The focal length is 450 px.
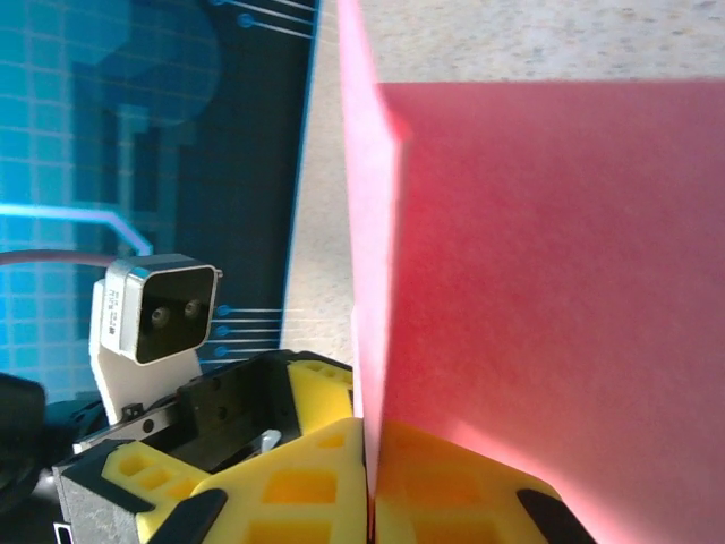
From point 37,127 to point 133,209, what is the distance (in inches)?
5.62

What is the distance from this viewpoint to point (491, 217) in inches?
6.76

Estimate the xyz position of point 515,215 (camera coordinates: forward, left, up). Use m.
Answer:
(0.169, -0.058, 0.023)

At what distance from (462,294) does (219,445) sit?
0.471 feet

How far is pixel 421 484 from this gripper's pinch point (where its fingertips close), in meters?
0.030

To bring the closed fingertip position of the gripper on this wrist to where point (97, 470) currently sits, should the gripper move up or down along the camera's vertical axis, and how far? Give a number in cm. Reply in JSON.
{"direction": "down", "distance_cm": 2.7}

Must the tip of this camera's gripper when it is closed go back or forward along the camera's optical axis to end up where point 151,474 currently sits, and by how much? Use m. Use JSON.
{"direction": "forward", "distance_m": 0.049}

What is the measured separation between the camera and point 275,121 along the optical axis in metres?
0.646

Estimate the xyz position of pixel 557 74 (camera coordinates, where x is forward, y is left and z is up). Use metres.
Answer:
(0.236, -0.104, 0.108)

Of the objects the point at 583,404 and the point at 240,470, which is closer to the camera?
the point at 240,470

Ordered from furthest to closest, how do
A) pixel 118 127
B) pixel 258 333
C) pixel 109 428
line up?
pixel 258 333, pixel 118 127, pixel 109 428

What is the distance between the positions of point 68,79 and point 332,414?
572 millimetres

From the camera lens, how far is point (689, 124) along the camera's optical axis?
160 mm

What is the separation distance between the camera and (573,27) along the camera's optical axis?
22.7 centimetres

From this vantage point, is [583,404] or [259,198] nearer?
[583,404]

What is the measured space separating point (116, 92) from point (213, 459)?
544 mm

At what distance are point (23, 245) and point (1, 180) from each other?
0.083 metres

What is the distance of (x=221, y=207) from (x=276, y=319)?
0.198 metres

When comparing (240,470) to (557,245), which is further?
(557,245)

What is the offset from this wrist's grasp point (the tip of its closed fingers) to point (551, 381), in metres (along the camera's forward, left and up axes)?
(0.066, -0.066, -0.003)

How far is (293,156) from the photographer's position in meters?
0.668

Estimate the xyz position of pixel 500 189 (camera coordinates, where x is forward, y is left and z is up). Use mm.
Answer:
(173, -53, 34)

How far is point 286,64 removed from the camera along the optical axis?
63.7 cm

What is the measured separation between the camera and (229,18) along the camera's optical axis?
1.948 feet

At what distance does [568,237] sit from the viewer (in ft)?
0.534

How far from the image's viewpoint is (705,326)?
0.480ft

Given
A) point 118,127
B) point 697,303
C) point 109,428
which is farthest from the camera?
point 118,127
